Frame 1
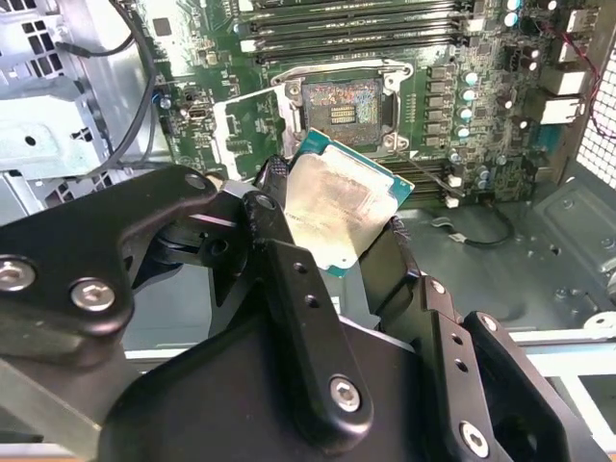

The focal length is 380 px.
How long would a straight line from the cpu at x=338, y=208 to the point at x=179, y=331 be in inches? 6.1 inches
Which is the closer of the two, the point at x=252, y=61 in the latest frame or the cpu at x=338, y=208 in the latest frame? the cpu at x=338, y=208 in the latest frame
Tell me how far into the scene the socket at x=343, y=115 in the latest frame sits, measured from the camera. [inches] 11.4 inches
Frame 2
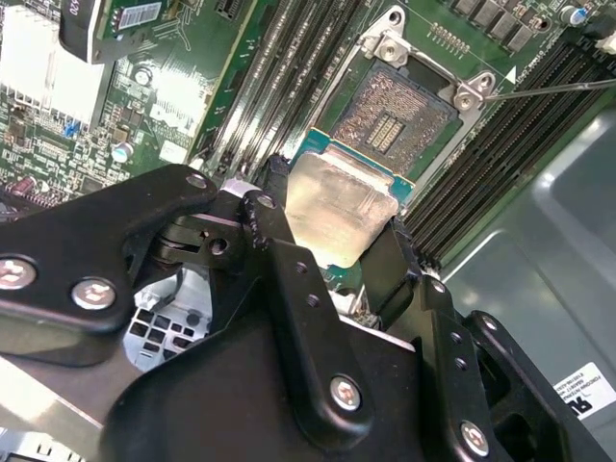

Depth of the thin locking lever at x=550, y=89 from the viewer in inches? 7.2 inches
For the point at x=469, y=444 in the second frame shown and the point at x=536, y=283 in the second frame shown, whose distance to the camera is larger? the point at x=536, y=283 in the second frame shown
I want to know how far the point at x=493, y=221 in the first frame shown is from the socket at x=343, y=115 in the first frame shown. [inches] 6.0 inches
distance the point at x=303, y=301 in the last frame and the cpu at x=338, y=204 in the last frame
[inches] 2.8 inches
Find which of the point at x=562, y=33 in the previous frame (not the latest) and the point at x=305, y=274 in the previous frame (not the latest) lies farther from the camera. the point at x=562, y=33 in the previous frame (not the latest)
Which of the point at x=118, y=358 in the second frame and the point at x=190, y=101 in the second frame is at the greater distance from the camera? the point at x=190, y=101 in the second frame
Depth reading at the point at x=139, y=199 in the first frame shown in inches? 3.4 inches
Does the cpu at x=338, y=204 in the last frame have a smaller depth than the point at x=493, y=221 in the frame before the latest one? yes
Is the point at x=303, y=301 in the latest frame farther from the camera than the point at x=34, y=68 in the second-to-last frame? no
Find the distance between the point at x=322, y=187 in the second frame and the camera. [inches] 5.5 inches
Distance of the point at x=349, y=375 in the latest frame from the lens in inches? 2.6 inches
